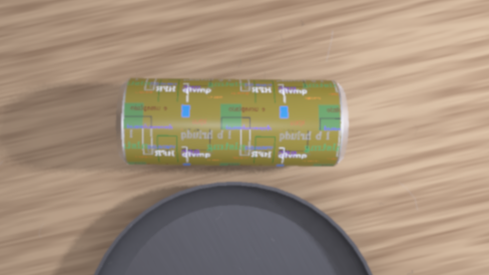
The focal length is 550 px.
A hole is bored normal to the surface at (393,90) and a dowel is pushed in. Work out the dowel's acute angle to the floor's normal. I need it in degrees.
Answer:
0 degrees
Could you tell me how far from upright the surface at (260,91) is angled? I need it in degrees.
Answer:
47 degrees
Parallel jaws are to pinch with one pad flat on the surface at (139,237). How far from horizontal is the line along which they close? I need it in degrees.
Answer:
58 degrees
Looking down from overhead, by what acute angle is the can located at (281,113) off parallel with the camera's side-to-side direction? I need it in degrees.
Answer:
1 degree
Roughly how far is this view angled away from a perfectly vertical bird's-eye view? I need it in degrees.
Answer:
3 degrees
